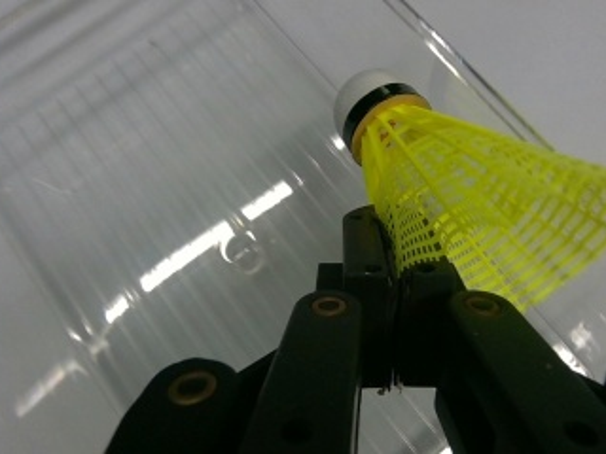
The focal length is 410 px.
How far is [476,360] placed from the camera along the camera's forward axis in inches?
2.28

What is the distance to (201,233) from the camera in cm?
18.1

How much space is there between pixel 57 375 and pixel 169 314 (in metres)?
0.051

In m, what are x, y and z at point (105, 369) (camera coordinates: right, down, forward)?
(-0.080, 0.058, 0.174)

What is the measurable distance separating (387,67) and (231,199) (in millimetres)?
93

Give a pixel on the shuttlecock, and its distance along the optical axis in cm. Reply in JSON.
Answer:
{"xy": [472, 184], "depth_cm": 8.4}

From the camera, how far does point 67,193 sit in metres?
0.194

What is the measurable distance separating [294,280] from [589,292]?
12.0cm

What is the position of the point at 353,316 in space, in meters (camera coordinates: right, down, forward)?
(0.009, 0.015, 0.068)

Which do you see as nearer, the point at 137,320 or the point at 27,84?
the point at 137,320

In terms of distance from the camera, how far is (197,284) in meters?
0.177

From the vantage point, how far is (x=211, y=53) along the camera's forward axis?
0.655 ft

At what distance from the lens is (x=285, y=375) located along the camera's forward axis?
0.056 meters

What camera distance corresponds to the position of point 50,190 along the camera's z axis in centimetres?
19.5

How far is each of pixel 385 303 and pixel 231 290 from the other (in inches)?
4.23

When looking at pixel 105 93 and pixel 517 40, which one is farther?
pixel 105 93

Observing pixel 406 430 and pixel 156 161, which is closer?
pixel 406 430

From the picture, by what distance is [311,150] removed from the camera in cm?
18.3
